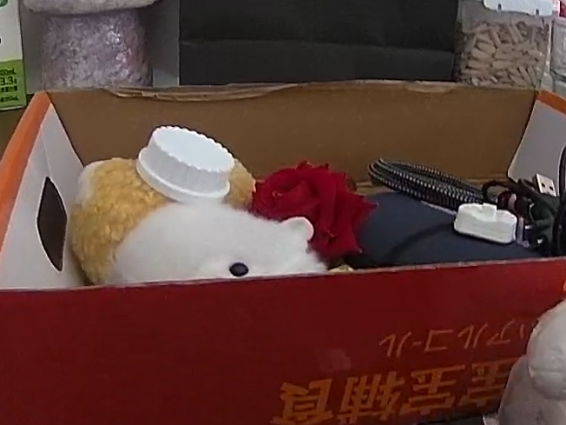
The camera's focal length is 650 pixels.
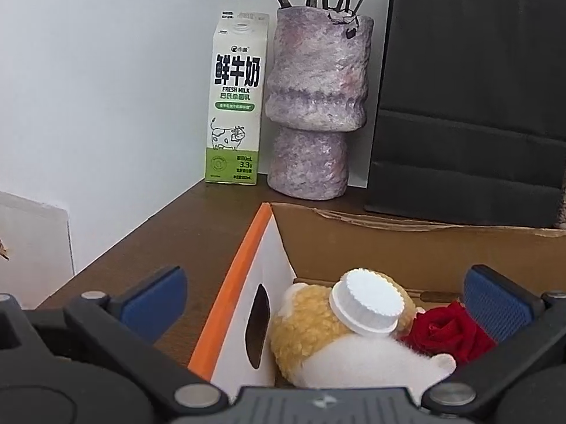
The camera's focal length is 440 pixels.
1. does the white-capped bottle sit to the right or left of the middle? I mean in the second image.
Right
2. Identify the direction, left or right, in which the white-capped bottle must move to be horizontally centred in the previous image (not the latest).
Right
